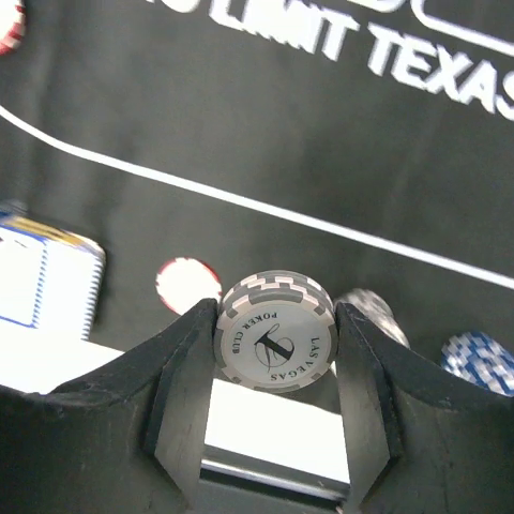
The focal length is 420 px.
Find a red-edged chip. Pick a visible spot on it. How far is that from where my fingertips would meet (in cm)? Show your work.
Where the fingertips would meet: pixel (276, 308), depth ≈ 14.9 cm
Red-edged chip: pixel (185, 281), depth ≈ 27.7 cm
Ahead = object depth − fingertip depth = 27.7 − 14.9 = 12.8 cm
Right of the fingertips ≈ -6.2 cm
Down from the fingertips ≈ -0.2 cm
Total distance = √(ahead² + right² + down²) = √(12.8² + (-6.2)² + (-0.2)²) = 14.2 cm
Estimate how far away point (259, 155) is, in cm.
25.4
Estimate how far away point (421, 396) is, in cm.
6.6
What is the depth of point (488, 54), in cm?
23.1
